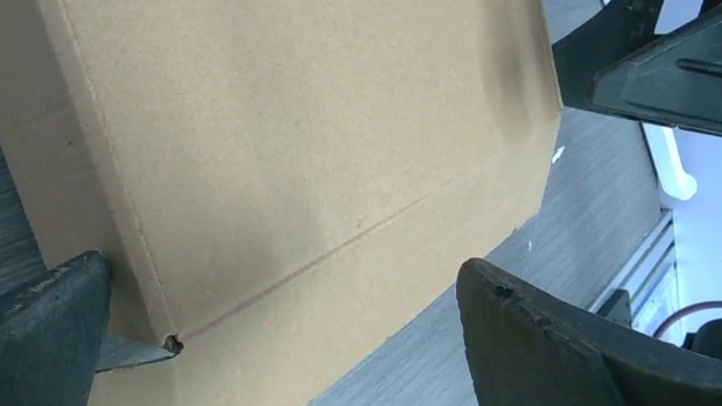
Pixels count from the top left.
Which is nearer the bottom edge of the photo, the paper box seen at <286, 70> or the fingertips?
The fingertips.
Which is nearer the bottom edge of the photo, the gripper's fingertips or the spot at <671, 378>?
The spot at <671, 378>.
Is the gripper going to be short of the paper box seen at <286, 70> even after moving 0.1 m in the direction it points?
Nope.
